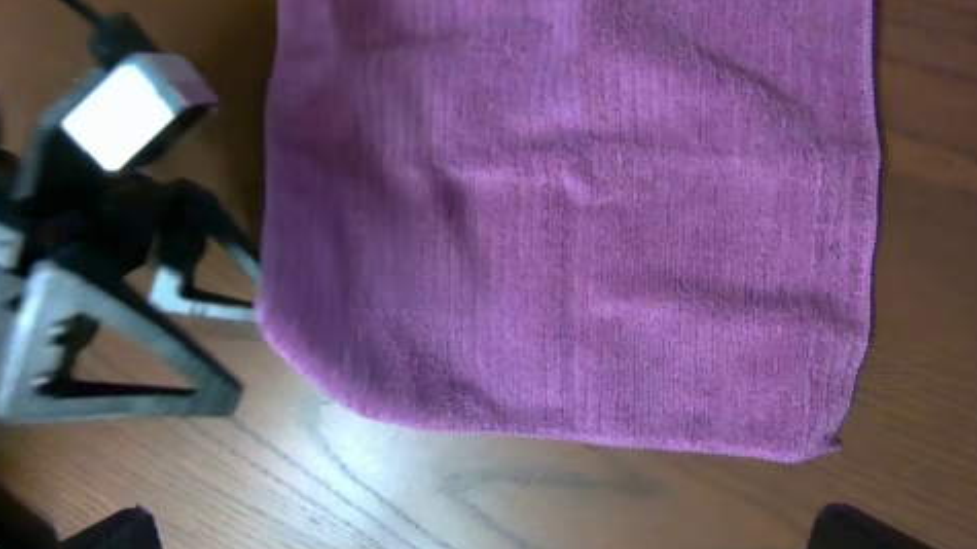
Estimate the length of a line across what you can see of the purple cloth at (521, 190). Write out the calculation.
Actual size ≈ 31.1 cm
Opposite edges: (269, 181), (875, 205)
Apparent size = √((875 - 269)² + (205 - 181)²) = 606 px
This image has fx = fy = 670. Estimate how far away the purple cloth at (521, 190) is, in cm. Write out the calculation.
Depth = focal length · actual size / apparent size = 670 · 31.1 / 606 = 34.4 cm
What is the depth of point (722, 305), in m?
0.323
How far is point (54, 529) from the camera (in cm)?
43.8
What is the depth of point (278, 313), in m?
0.371
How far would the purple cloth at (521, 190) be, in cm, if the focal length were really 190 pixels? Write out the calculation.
Depth = focal length · actual size / apparent size = 190 · 31.1 / 606 = 9.8 cm
